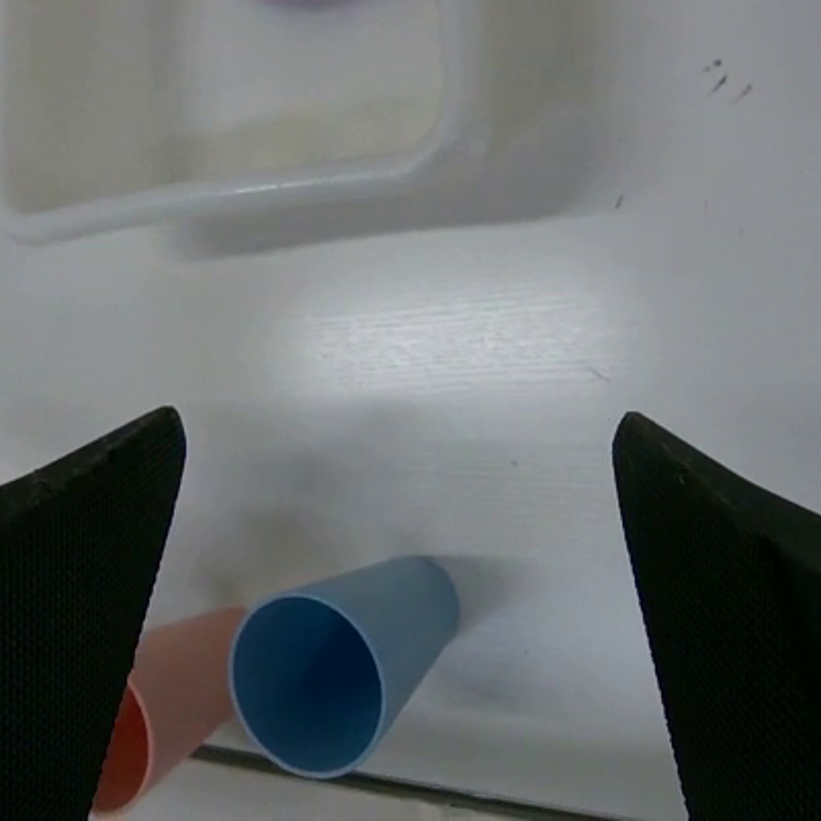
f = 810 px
Which direction in the picture, left or right, would the blue cup at pixel [330, 658] travel if it were pushed directly toward the gripper? Answer: right
Would pulling the blue cup at pixel [330, 658] toward the pink cup at pixel [175, 707] mean dragging it to the right in the image? Answer: no
